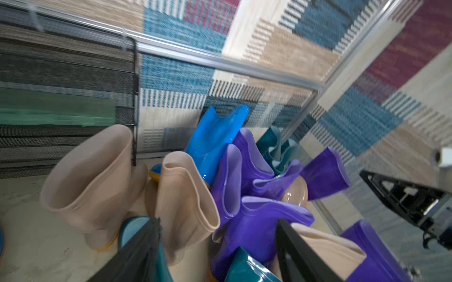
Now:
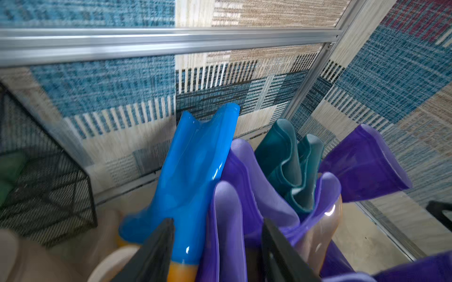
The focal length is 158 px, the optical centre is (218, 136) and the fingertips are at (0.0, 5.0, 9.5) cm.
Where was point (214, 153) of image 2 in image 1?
[229, 130]
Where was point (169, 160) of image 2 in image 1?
[198, 131]
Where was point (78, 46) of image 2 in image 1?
[170, 50]
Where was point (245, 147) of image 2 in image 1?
[248, 133]
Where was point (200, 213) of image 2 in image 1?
[216, 158]
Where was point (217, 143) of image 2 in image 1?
[232, 124]
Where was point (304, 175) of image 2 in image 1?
[282, 157]
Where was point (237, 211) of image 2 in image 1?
[239, 160]
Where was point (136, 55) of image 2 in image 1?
[194, 62]
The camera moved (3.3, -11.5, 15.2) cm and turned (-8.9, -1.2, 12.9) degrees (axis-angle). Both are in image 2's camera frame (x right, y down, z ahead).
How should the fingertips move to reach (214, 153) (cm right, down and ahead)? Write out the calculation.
Match in image 1: (229, 130)
Lens distortion: small
Without the rotation = (229, 130) rotated by (8.9, 1.2, -12.9) degrees = (228, 102)
Disparity in y = 102 - 153 = -51 px
Pixels from centre = 102 - 136 = -34 px
Depth = (focal length · move down - pixels from centre · move ahead) / disparity = (158 · (-11.5) - (-34) · 15.2) / (-51) = (-1817 - (-516.8)) / (-51) = -1300.2 / (-51) = 25.5 cm
Right of the camera ≈ -0.6 cm
Down from the camera ≈ 2.5 cm
From the fingertips = (right, down, depth) - fingertips = (-0.6, 2.5, 25.5) - (0.0, 5.0, 9.5) = (-0.6, -2.5, 16.0) cm
Would closing now pinch that exact spot? no
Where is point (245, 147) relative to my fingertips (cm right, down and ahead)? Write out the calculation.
Match in image 1: (248, 133)
Lens distortion: small
Without the rotation = (248, 133) rotated by (8.9, 1.2, -12.9) degrees = (248, 101)
Disparity in y = 101 - 147 = -46 px
Pixels from centre = 101 - 136 = -35 px
Depth = (focal length · move down - pixels from centre · move ahead) / disparity = (158 · (-11.5) - (-35) · 15.2) / (-46) = (-1817 - (-532)) / (-46) = -1285 / (-46) = 27.9 cm
Right of the camera ≈ 4.7 cm
Down from the camera ≈ 1.7 cm
From the fingertips = (right, down, depth) - fingertips = (4.7, 1.7, 27.9) - (0.0, 5.0, 9.5) = (4.7, -3.3, 18.4) cm
Would closing now pinch that exact spot? no
